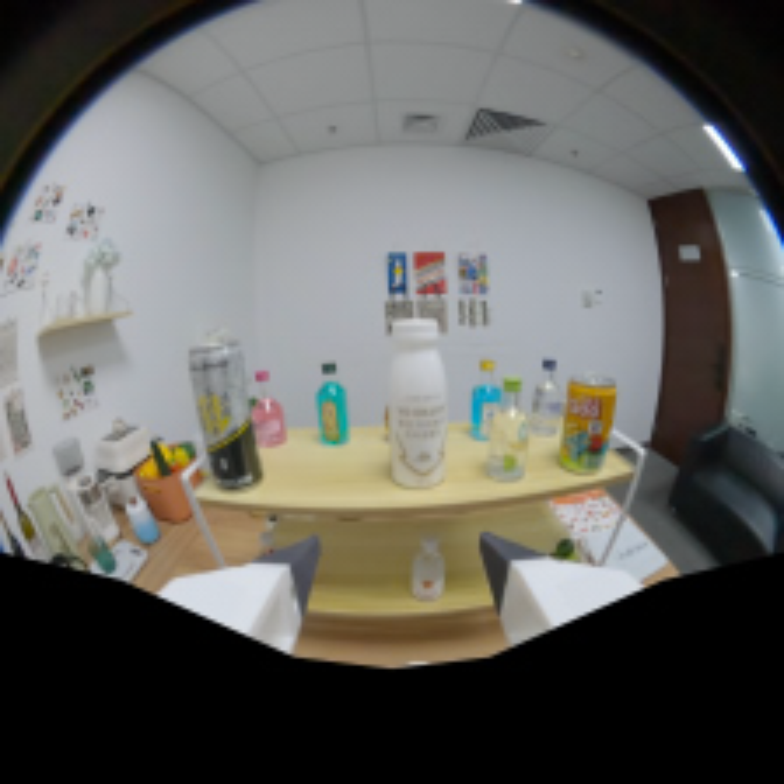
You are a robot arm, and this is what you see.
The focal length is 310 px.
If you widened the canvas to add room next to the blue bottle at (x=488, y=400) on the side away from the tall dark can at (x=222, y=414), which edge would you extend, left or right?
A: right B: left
A

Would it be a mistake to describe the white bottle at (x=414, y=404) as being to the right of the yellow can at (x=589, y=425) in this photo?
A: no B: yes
B

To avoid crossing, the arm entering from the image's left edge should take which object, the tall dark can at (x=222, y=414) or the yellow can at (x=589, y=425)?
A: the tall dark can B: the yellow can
A

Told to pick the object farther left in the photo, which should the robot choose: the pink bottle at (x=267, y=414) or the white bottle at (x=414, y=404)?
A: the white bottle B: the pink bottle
B

